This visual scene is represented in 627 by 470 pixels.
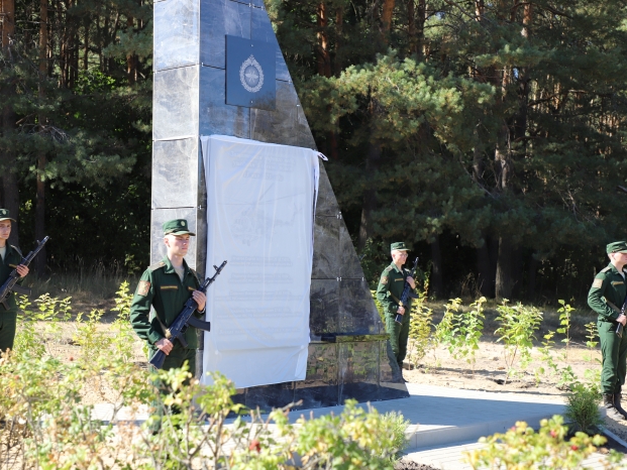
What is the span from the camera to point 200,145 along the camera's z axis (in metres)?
6.71

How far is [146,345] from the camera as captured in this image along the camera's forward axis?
6.33m

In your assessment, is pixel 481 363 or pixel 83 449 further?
pixel 481 363

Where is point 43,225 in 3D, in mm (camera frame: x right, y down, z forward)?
(-6690, -238, 20267)

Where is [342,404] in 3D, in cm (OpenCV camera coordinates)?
(28, 160, 774)

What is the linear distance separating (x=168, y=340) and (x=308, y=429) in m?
2.69

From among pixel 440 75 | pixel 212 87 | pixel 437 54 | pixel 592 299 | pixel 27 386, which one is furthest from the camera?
pixel 437 54

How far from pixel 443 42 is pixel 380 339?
13.0 meters

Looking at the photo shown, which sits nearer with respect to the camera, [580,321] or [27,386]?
[27,386]

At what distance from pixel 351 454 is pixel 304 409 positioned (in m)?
4.34

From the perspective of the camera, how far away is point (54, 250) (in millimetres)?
22213

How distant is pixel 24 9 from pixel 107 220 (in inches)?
243

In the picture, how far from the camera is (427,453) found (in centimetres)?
639

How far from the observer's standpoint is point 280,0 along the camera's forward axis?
1691 cm

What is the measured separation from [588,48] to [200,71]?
15494 millimetres

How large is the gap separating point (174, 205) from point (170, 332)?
1.49 meters

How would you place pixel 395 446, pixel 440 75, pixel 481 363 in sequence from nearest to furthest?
pixel 395 446 < pixel 481 363 < pixel 440 75

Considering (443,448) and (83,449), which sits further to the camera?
(443,448)

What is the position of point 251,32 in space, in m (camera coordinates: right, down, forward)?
(-0.55, -1.80, 7.29)

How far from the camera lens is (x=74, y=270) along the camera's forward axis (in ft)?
70.5

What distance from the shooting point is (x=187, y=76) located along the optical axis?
22.6 ft

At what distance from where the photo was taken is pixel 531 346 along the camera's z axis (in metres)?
10.8

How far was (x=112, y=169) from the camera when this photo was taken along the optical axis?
53.7ft
